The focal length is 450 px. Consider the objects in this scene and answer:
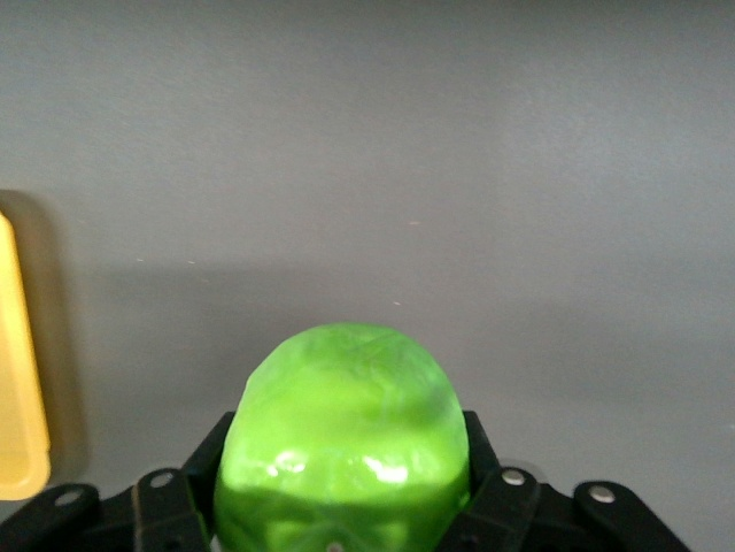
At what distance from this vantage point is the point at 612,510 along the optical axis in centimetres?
9.6

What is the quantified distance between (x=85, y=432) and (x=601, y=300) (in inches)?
17.21

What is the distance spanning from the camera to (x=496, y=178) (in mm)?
317

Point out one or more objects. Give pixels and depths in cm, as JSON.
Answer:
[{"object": "apple", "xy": [341, 444], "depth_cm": 10.7}]

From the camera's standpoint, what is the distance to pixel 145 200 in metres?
0.332

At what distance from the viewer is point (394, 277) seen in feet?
1.103

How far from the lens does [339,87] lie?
30.8cm

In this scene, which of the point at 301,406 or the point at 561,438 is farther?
the point at 561,438

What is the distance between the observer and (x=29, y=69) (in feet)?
1.033

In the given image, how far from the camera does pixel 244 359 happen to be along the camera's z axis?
14.04 inches

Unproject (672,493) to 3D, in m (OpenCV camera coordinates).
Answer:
(0.252, 0.180, 0.367)

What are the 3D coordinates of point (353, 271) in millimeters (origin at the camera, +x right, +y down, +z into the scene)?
(-13, -4, 337)

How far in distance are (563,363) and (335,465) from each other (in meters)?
0.289

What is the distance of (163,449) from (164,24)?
0.332 metres

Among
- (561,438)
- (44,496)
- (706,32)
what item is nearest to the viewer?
(44,496)

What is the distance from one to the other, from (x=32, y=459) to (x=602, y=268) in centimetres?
47.7

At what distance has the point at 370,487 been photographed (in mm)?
105

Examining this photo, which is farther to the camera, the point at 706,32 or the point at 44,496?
the point at 706,32
